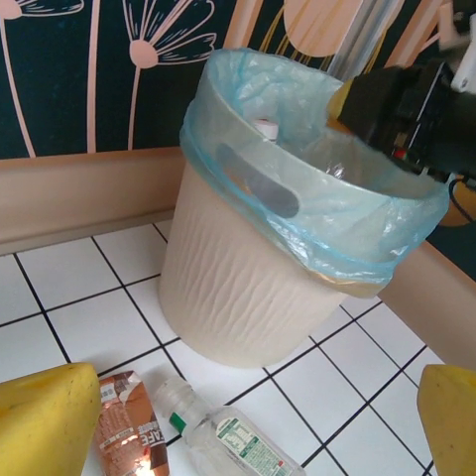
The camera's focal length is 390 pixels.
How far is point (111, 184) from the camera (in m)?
0.571
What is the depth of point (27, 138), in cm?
44.5
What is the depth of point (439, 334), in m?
0.699
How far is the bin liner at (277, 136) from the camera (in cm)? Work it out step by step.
Actual size ≈ 24.1 cm
Edges: (203, 71), (407, 252)
Size in pixels = √((407 − 203)² + (252 − 71)²) = 273 px
Distance = focal length × actual size ÷ size in pixels = 390 × 24.1 ÷ 273 = 34.4 cm
